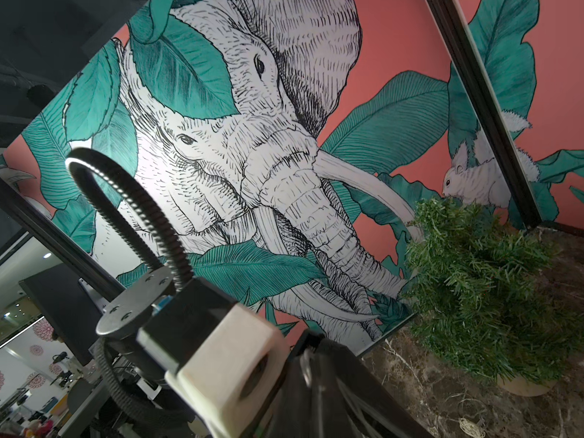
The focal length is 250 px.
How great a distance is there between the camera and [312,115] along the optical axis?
0.583m

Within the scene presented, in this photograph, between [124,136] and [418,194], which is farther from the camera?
[418,194]

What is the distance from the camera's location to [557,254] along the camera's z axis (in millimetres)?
537

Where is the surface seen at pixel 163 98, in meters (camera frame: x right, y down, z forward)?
(-0.279, -0.245, 0.561)

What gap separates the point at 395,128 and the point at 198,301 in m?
0.633

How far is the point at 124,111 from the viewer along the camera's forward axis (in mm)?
567

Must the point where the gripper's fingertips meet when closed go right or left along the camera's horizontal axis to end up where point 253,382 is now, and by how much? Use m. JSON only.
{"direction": "left", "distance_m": 0.020}

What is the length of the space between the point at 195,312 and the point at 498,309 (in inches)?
14.94

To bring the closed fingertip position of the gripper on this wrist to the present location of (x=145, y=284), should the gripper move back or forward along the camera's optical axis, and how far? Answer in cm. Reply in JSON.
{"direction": "forward", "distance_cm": 9.6}

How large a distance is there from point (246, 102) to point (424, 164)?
0.470 m

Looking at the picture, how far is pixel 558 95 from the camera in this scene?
451 mm

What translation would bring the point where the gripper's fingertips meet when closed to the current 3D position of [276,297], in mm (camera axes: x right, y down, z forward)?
(-48, 157, 607)

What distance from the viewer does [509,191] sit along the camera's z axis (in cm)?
66.6

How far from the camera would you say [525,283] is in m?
0.287

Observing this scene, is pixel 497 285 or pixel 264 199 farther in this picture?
pixel 264 199

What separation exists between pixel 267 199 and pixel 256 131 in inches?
6.02

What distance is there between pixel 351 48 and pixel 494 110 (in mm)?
385

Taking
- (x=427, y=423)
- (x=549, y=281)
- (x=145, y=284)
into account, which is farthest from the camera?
(x=549, y=281)

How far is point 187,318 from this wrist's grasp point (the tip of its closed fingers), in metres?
0.049

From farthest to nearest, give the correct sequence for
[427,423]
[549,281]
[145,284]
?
[549,281] → [427,423] → [145,284]

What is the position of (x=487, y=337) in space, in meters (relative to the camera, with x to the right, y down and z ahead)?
(0.268, 0.151, 0.316)

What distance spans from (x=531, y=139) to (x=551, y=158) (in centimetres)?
5.7

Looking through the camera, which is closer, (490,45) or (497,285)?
(497,285)

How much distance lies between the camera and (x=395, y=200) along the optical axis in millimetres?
647

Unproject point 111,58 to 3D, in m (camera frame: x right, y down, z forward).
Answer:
(-0.371, -0.309, 0.540)

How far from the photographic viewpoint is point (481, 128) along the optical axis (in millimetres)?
620

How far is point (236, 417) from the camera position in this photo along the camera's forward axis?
0.079m
